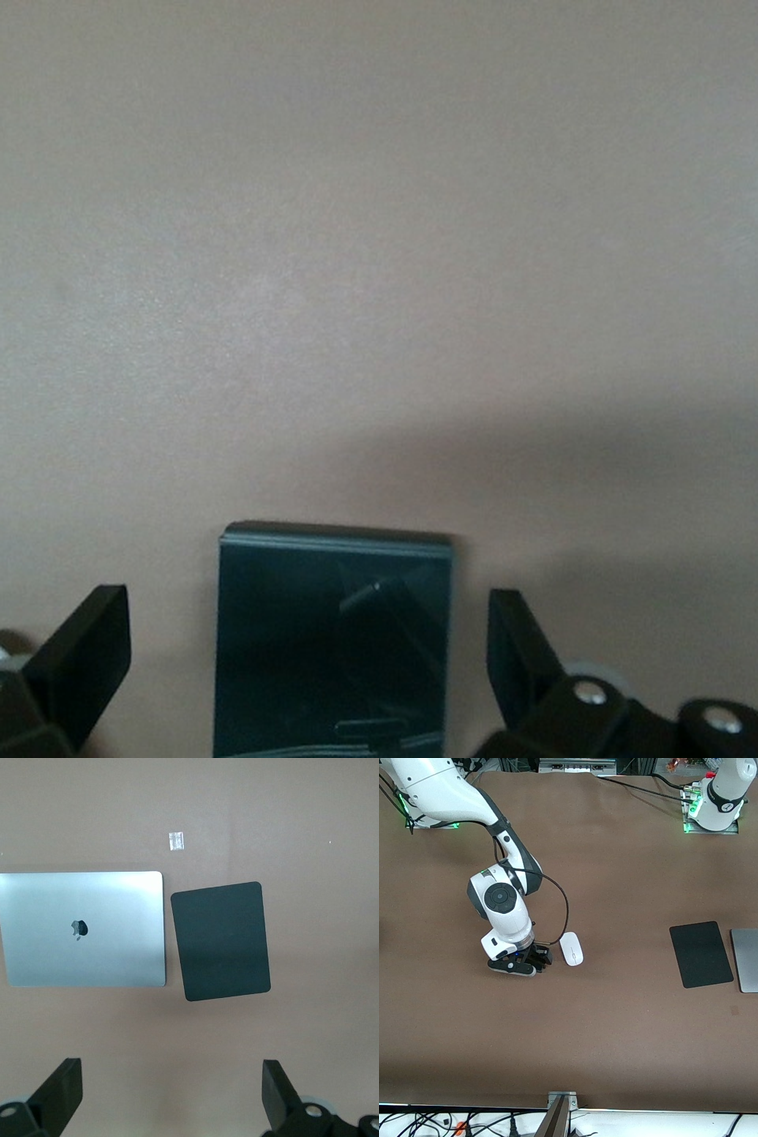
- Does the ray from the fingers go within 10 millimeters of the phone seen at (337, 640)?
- No.
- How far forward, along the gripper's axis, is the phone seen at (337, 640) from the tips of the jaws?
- Around 24 millimeters.
